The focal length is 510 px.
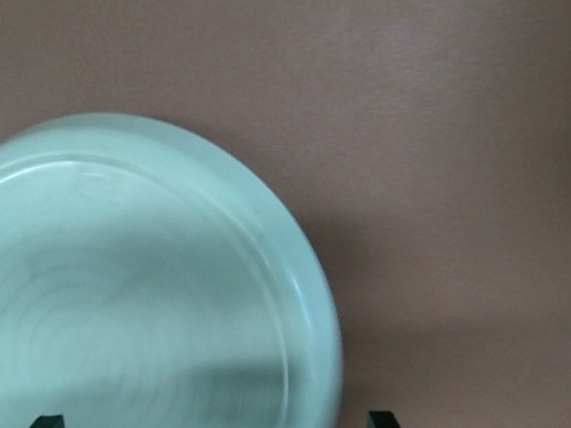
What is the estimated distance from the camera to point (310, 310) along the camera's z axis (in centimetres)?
18.0

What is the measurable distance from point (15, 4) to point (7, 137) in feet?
0.173

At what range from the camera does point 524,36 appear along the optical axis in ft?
0.636

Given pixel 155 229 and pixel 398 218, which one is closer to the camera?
pixel 155 229

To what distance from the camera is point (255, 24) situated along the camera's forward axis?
19.6cm

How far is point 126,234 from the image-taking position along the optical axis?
7.12 inches

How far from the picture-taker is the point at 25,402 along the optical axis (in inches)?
7.59

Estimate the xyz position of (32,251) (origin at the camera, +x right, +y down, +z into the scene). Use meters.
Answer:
(-0.095, 0.014, 0.184)

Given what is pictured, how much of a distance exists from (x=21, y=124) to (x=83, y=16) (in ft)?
0.165

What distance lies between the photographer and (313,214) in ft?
0.665

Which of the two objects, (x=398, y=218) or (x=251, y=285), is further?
(x=398, y=218)

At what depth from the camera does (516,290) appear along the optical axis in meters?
0.204

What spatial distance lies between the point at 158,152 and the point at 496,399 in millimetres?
166

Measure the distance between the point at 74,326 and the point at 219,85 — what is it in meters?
0.109

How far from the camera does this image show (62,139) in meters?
0.181

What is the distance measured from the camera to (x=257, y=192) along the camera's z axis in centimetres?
18.2

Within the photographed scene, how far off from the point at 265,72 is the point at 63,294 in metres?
0.115

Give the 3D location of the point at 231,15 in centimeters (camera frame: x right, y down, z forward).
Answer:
(-2.1, -7.6, 19.6)

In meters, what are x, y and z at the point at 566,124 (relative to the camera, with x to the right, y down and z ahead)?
(0.104, -0.033, 0.197)

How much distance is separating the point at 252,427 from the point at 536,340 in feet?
0.383

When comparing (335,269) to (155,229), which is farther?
(335,269)
